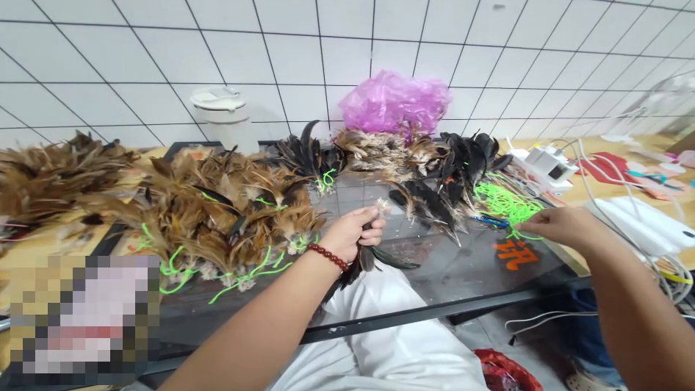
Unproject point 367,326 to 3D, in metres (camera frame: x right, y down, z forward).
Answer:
(0.023, 0.213, 0.258)

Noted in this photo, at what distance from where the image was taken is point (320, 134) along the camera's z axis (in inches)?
25.99

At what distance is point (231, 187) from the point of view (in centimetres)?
42.0

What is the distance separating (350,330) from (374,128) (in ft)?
1.615

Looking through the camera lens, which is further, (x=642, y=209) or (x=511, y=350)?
(x=511, y=350)

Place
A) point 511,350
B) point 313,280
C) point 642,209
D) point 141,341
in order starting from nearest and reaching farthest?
point 313,280
point 141,341
point 642,209
point 511,350

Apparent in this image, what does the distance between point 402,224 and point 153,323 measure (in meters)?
0.967

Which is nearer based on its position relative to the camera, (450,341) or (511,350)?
(450,341)

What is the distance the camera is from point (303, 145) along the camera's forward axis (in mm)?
523

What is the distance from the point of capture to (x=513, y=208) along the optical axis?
41.8 centimetres

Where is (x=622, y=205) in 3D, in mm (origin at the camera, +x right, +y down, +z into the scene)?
(524, 23, 380)

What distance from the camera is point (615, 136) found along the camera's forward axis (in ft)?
2.521

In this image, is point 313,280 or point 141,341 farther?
point 141,341

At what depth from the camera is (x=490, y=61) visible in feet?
1.808

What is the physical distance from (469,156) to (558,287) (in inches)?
15.91

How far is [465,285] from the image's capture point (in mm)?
1010

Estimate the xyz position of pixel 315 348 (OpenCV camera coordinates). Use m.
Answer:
(-0.061, 0.375, 0.396)

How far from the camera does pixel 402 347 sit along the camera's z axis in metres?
0.321

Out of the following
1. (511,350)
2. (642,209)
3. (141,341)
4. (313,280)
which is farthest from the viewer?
(511,350)

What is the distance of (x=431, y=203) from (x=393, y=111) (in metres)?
0.336

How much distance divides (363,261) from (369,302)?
6.34 inches

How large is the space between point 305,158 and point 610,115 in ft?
3.208

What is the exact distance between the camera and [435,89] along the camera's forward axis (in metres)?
0.559
